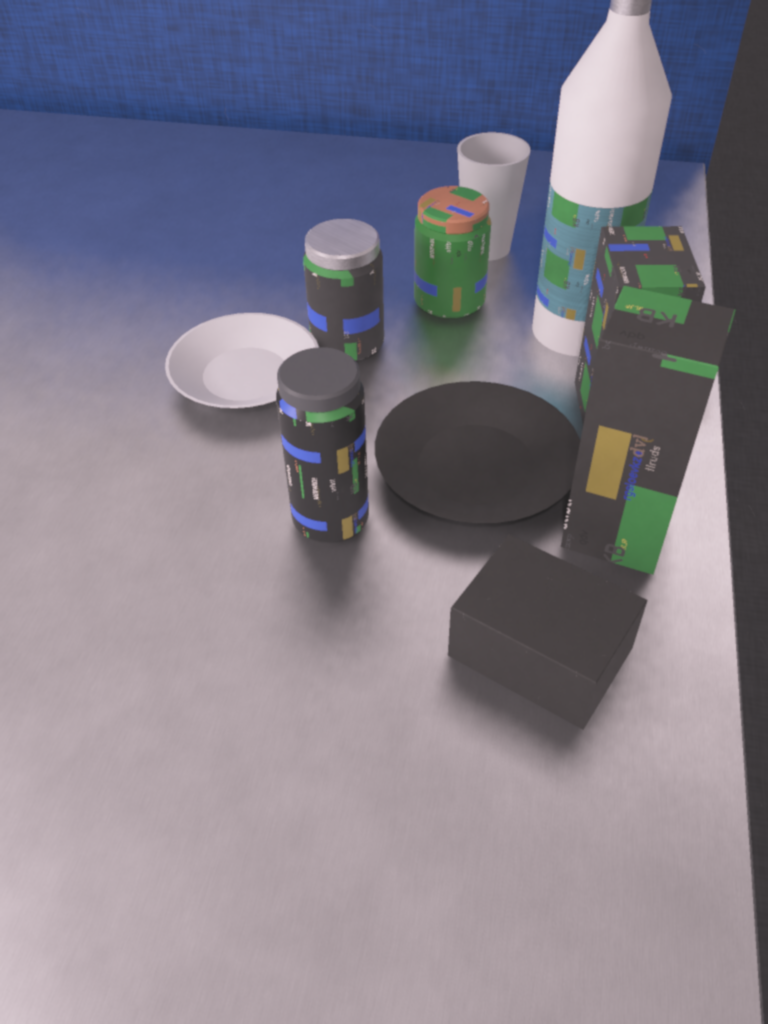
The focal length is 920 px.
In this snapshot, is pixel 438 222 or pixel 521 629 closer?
pixel 521 629

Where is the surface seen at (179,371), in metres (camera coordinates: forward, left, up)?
(0.856, 0.190, 0.131)

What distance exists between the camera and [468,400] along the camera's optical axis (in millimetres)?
824

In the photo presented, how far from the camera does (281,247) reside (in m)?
1.032

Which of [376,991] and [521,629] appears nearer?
[376,991]

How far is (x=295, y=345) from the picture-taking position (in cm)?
88.6

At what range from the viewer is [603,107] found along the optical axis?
72.0cm

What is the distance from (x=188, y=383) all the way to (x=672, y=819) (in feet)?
1.802

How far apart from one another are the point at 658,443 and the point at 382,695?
9.95 inches

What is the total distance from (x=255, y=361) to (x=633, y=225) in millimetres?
365

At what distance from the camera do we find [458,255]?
2.873 feet

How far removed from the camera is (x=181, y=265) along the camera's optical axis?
1.010m

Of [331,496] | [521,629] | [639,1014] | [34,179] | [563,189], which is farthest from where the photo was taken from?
[34,179]

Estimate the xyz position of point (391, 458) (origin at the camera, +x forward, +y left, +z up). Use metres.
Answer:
(0.772, -0.006, 0.045)

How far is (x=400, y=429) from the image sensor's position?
31.40 inches

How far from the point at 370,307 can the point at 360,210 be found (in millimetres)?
291

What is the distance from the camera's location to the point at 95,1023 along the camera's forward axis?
0.498m

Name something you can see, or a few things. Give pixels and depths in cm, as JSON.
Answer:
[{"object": "jar", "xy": [324, 442], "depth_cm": 64.6}]
